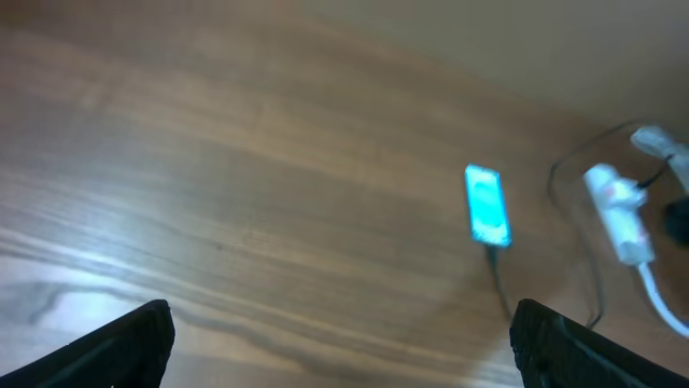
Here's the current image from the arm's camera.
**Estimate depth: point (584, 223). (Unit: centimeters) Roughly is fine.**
~65cm.

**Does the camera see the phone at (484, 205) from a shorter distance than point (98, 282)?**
No.

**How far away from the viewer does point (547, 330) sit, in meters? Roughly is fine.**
~0.08m.

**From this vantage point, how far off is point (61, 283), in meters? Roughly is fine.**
~0.35m.

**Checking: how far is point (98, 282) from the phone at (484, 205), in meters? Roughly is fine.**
~0.55m.

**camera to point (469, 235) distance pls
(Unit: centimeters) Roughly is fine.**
~55cm.

